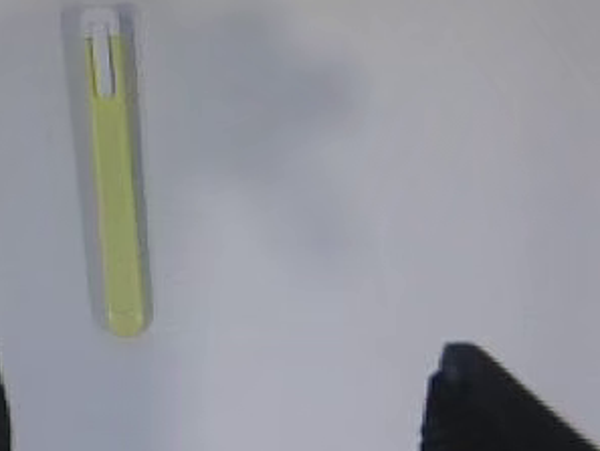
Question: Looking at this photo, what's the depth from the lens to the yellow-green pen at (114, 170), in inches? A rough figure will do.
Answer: approximately 15 inches

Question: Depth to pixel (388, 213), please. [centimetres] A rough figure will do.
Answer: approximately 39 centimetres

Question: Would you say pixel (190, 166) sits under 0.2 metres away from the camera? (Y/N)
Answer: N

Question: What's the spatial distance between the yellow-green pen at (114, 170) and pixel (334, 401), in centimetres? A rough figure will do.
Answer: approximately 12 centimetres

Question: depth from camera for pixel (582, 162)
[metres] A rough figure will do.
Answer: approximately 0.40 metres

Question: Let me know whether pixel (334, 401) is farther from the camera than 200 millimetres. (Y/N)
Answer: Y

